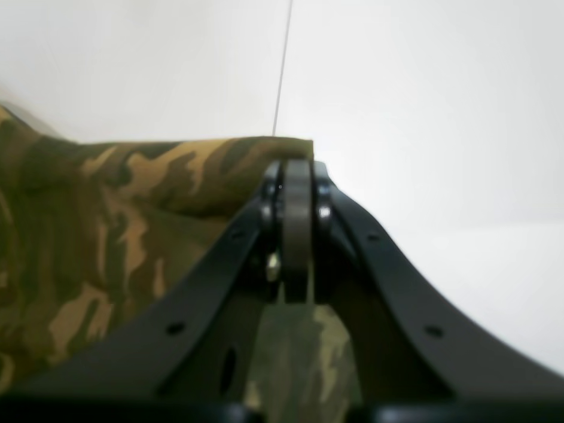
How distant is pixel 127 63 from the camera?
25.0 centimetres

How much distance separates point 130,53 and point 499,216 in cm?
28.8

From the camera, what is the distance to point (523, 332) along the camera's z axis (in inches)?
7.86

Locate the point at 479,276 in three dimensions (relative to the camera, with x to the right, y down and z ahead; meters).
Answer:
(0.131, 0.043, 0.207)

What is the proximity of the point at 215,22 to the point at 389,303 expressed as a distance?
0.839 ft

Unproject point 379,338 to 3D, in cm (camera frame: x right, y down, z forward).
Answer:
(2.0, 2.6, 6.6)

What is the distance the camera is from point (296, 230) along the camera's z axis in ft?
0.302

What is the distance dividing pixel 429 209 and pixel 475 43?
13.0cm

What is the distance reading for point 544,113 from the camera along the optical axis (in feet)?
0.720

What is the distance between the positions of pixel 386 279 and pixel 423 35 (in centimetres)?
23.6

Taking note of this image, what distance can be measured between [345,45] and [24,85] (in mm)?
239

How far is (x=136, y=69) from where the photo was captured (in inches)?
9.78

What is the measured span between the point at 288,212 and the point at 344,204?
17 mm

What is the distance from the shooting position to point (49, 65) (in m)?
0.254

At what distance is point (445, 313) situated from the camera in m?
0.059

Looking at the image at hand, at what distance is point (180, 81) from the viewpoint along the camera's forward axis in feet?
0.801

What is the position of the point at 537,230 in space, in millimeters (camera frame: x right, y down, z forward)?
(172, 13, 208)

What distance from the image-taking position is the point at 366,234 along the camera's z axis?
82 mm
